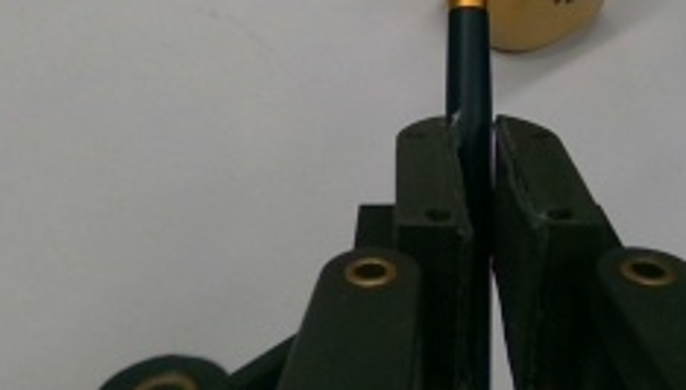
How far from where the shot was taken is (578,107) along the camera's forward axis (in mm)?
276

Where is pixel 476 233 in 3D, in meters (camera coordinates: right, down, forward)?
(0.019, 0.005, 0.091)

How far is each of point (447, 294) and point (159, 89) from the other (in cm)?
25.2

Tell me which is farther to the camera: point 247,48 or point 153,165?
point 247,48

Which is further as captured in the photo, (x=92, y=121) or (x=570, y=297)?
(x=92, y=121)

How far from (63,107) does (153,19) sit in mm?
67

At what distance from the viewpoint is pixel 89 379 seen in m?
0.22

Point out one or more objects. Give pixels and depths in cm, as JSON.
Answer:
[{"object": "brush handle", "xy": [467, 86], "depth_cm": 9.1}]

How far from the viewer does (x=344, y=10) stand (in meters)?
0.33

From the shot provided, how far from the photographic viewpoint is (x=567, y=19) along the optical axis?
282 mm

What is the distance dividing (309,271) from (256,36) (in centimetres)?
13.7

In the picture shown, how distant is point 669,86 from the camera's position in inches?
11.03

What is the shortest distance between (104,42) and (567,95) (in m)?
0.23

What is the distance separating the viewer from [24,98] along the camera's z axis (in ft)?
1.00

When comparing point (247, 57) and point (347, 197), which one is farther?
point (247, 57)

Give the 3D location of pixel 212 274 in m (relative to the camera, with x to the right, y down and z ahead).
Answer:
(-0.047, 0.028, 0.242)

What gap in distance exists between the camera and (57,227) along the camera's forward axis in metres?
0.26

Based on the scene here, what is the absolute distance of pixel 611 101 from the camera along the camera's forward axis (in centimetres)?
27.7
